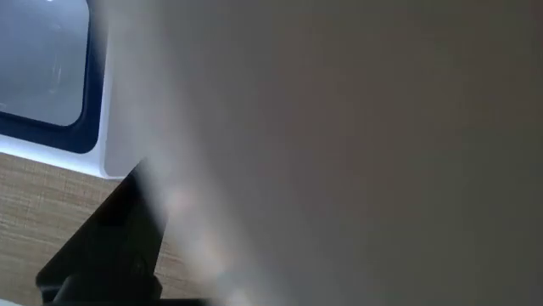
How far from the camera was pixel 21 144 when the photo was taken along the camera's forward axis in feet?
0.422

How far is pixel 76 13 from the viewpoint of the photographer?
11.5cm

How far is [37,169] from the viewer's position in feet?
0.593

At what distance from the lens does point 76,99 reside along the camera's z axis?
4.81 inches

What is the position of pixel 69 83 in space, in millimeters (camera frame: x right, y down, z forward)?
(-88, -30, 121)

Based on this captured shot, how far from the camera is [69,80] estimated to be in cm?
12.0

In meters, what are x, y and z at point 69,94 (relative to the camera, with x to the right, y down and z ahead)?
(-0.089, -0.025, 0.122)

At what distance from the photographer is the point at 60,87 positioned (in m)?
0.120

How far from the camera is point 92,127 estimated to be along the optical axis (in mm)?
131

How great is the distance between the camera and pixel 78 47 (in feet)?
0.388

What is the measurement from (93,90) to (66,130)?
0.022 metres

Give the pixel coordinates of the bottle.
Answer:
(356, 153)
